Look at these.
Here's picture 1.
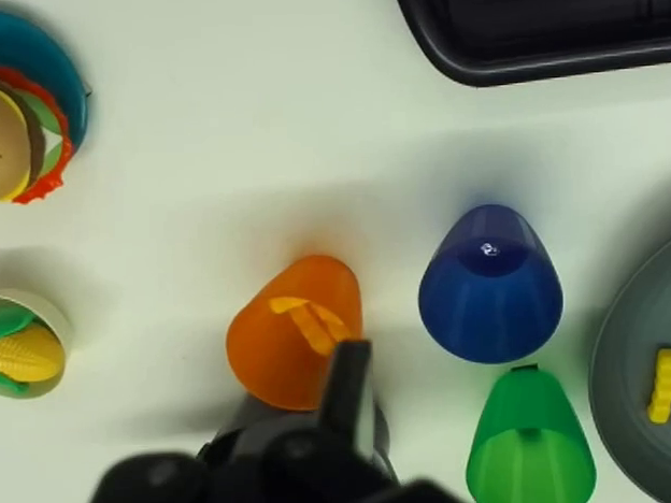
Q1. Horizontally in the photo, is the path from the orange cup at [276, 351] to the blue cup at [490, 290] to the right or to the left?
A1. Right

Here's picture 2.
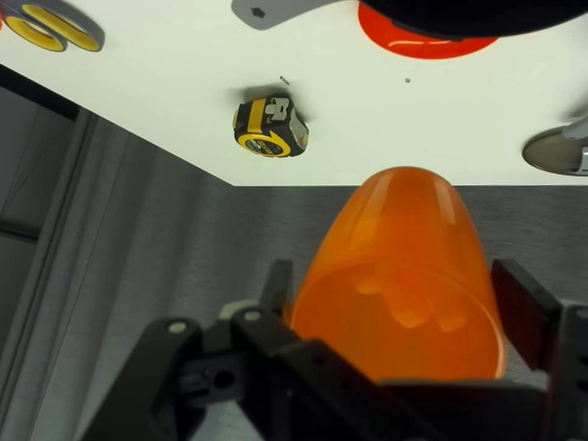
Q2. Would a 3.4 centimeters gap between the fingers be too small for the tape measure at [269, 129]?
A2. Yes

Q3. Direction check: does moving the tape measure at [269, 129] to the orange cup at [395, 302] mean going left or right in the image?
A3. Right

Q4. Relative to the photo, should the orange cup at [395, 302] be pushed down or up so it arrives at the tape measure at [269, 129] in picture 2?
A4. Up

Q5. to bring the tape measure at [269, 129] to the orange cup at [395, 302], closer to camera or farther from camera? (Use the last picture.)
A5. Closer

